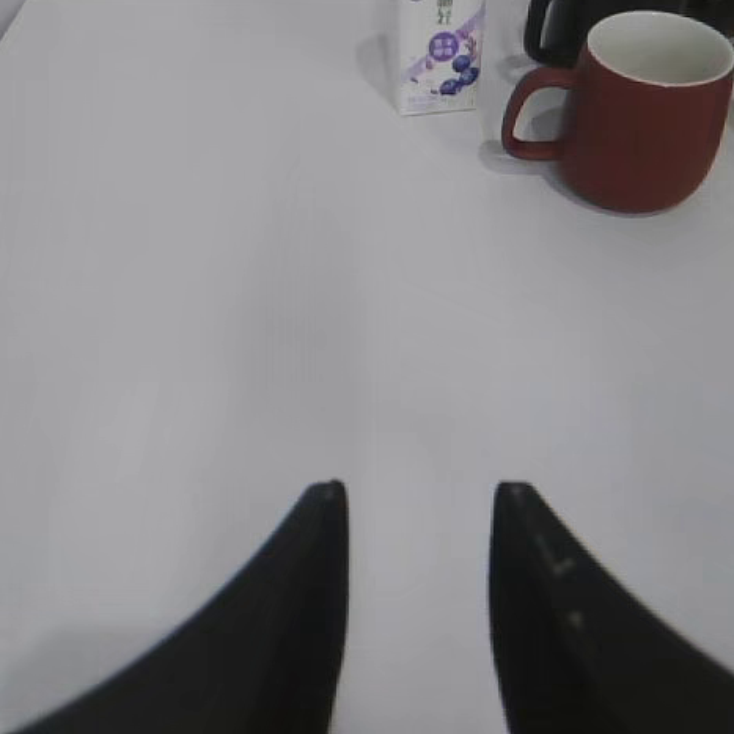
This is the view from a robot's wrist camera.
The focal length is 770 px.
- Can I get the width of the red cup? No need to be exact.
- 105 millimeters
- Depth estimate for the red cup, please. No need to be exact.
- 395 millimeters
